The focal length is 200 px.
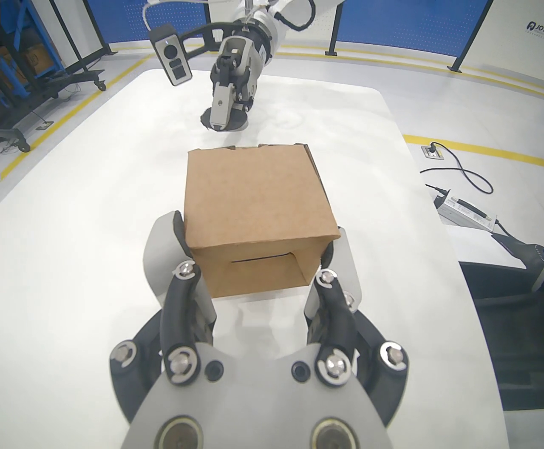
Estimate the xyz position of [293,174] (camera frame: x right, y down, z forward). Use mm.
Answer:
(20, -32, 121)

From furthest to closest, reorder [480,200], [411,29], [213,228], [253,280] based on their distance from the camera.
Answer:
[411,29]
[480,200]
[253,280]
[213,228]

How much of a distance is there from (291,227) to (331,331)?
4.9 centimetres

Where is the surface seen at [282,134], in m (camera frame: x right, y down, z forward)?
(0.039, -0.163, 0.350)

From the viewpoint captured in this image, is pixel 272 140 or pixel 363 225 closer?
pixel 363 225

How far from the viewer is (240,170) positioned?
0.122 m

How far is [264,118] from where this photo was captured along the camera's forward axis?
0.376 m

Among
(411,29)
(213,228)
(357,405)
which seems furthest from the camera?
(411,29)

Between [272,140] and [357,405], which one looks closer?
[357,405]

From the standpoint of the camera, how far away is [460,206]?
3.091 ft

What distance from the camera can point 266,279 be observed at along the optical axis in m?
0.147

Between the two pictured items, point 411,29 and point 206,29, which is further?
point 411,29

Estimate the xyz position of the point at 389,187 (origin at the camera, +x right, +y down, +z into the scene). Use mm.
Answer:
(186, -58, 285)

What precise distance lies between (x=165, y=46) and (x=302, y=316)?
357 mm

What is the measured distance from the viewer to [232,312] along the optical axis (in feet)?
0.609

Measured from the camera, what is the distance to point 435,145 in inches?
51.85

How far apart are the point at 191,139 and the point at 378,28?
307.2 cm

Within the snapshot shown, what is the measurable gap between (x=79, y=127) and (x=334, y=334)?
509 mm

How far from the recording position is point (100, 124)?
358mm

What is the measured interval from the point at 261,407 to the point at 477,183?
1709 mm

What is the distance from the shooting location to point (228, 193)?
11.3 cm

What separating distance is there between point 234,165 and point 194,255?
59 millimetres

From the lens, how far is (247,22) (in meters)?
0.252
